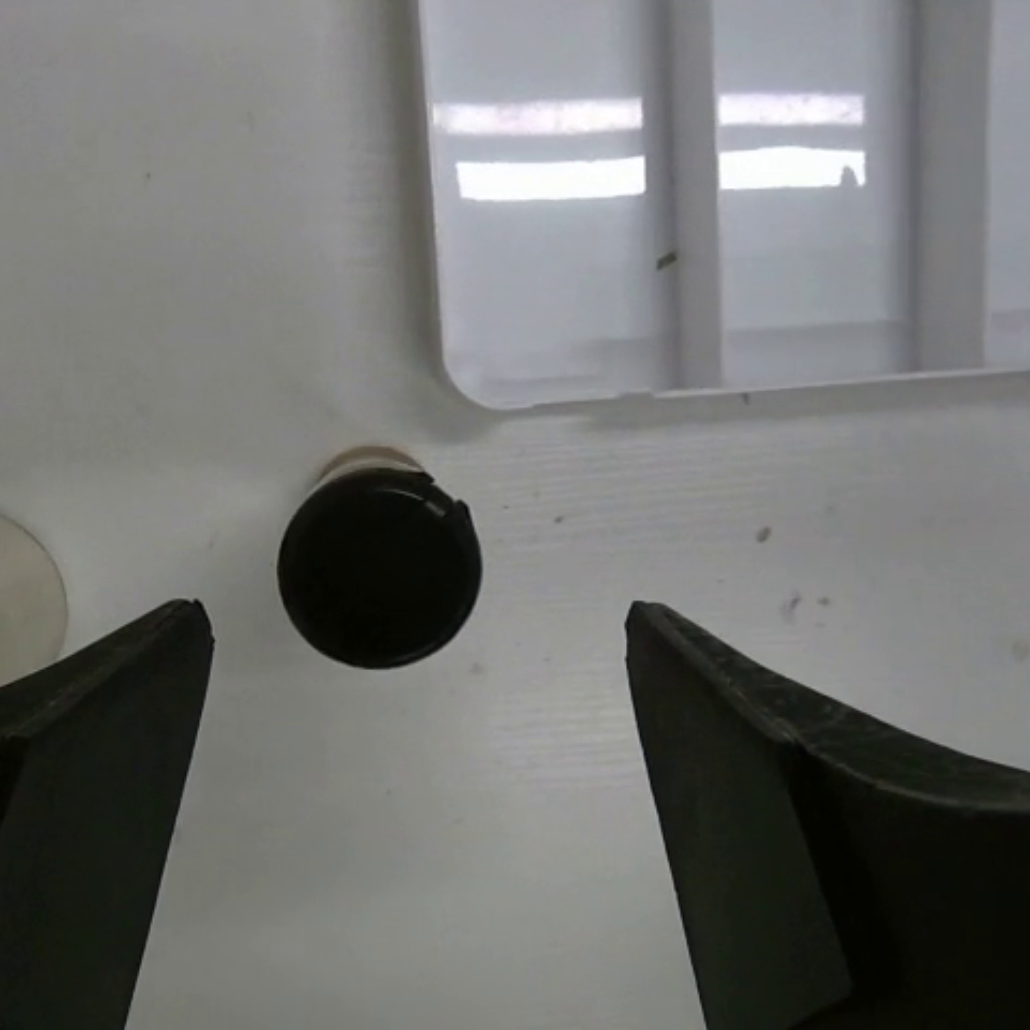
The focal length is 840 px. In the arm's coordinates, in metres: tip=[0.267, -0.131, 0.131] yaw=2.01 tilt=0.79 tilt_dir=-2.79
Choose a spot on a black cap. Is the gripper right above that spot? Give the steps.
Black cap: pixel (383, 548)
Going straight down, the gripper lands at: (410, 599)
Gap right in the picture ~ -0.006 m
Gap up in the picture ~ 0.011 m
Picture right, in the arm's axes = (cos(yaw), sin(yaw)) = (cos(2.01), sin(2.01)) = (-0.425, 0.905)
Picture up, in the arm's axes = (-sin(yaw), cos(yaw)) = (-0.905, -0.425)
Move = gap right * picture right + gap up * picture up = -0.006 * (-0.425, 0.905) + 0.011 * (-0.905, -0.425) = (-0.007, -0.010) m
Target = tip + move = (0.267, -0.131) + (-0.007, -0.010) = (0.260, -0.141) m
Length of the move = sqrt((-0.007)**2 + (-0.010)**2) = 0.012 m
Lined up (within 0.02 m)? 0.012 < 0.02, so yes
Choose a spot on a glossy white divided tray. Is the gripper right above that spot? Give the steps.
Glossy white divided tray: pixel (696, 194)
Going straight down, the gripper lands at: (410, 599)
Gap right in the picture ~ 0.094 m
Gap up in the picture ~ 0.106 m
Picture right, in the arm's axes = (cos(yaw), sin(yaw)) = (cos(2.01), sin(2.01)) = (-0.425, 0.905)
Picture up, in the arm's axes = (-sin(yaw), cos(yaw)) = (-0.905, -0.425)
Move = gap right * picture right + gap up * picture up = 0.094 * (-0.425, 0.905) + 0.106 * (-0.905, -0.425) = (-0.136, 0.040) m
Target = tip + move = (0.267, -0.131) + (-0.136, 0.040) = (0.131, -0.091) m
Length of the move = sqrt((-0.136)**2 + 0.040**2) = 0.142 m
Lined up (within 0.02 m)? 0.142 >= 0.02, so no
